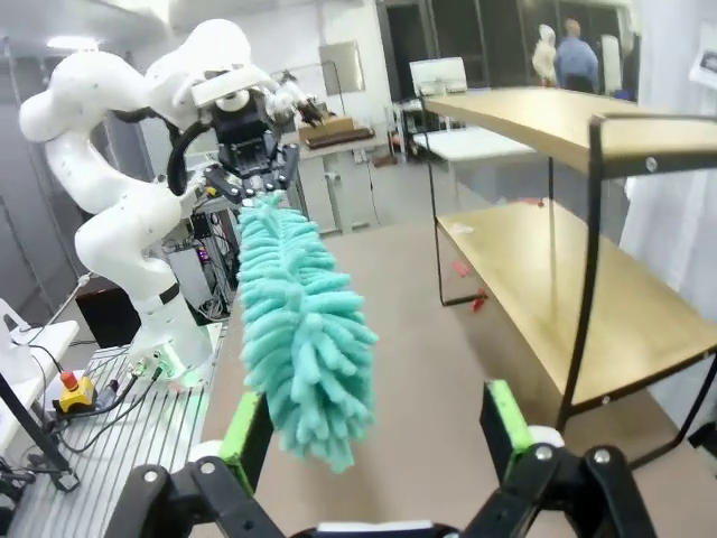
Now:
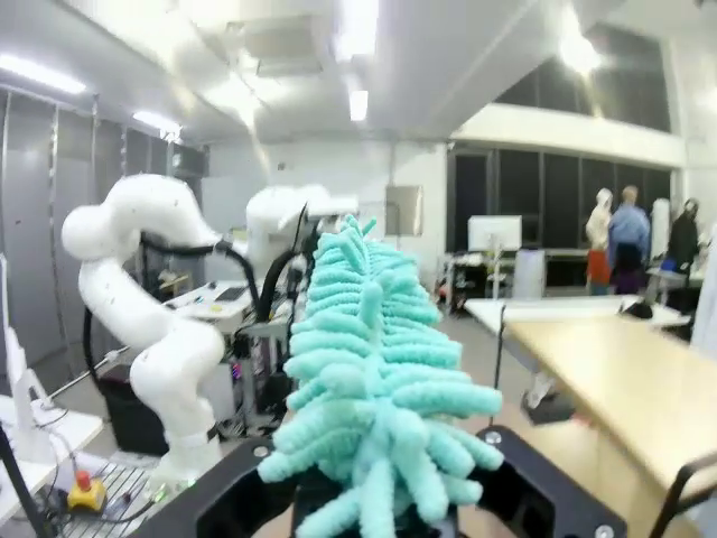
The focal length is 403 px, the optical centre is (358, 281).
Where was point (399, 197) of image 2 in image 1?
[334, 56]
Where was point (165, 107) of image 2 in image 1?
[76, 25]
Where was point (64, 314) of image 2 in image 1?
[29, 256]
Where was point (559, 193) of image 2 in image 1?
[500, 32]
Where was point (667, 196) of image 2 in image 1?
[614, 33]
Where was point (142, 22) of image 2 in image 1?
out of view
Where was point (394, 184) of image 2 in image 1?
[327, 43]
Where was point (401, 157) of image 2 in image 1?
[329, 16]
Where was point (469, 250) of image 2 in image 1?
[416, 95]
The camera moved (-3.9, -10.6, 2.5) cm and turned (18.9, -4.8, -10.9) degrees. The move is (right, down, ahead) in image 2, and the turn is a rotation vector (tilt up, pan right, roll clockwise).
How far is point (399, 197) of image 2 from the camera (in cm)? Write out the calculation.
Same point in image 1: (334, 56)
Lens distortion: too large to triangulate
Depth ≈ 611.5 cm
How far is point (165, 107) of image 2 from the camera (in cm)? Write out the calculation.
Same point in image 1: (76, 25)
Lens distortion: too large to triangulate
Depth ≈ 348.0 cm
